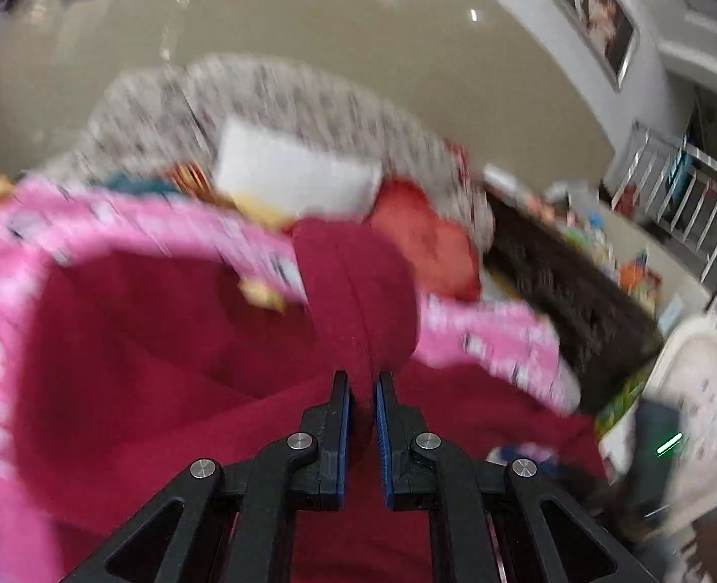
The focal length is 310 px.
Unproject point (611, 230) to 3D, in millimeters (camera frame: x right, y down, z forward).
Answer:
(1530, -394, 1420)

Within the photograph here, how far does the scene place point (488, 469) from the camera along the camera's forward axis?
64mm

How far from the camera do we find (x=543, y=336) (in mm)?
615

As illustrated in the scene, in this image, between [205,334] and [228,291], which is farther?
[228,291]

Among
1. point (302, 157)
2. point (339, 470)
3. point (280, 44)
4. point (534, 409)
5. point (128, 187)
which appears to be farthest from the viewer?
point (280, 44)

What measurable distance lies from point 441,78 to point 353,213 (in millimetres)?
762

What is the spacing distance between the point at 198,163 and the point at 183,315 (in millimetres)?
548

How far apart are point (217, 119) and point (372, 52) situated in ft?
2.00

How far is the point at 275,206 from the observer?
23.93 inches

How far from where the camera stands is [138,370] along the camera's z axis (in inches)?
6.02

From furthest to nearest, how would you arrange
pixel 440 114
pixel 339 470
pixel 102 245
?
pixel 440 114
pixel 102 245
pixel 339 470

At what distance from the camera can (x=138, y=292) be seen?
19.1 cm

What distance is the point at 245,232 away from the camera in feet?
1.24

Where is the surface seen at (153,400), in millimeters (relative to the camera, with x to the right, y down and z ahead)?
(-119, 61, 145)

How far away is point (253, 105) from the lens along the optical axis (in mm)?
639

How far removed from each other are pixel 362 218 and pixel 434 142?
0.37 metres

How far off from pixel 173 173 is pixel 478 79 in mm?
1185

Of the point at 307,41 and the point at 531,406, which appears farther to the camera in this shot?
the point at 307,41

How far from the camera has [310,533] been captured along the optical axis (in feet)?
0.53

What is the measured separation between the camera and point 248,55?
27.85 inches

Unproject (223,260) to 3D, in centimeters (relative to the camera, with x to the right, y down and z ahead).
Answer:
(-12.5, -3.0, 27.2)

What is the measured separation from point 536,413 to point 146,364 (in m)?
0.43

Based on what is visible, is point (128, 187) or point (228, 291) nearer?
point (228, 291)
